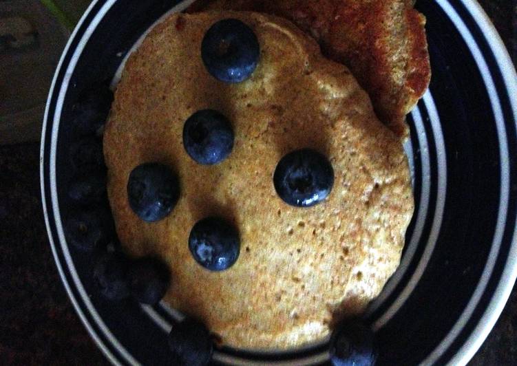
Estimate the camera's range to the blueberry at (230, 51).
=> about 0.232 m
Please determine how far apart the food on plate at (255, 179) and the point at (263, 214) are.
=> about 0.010 m
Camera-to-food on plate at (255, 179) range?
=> about 0.249 m
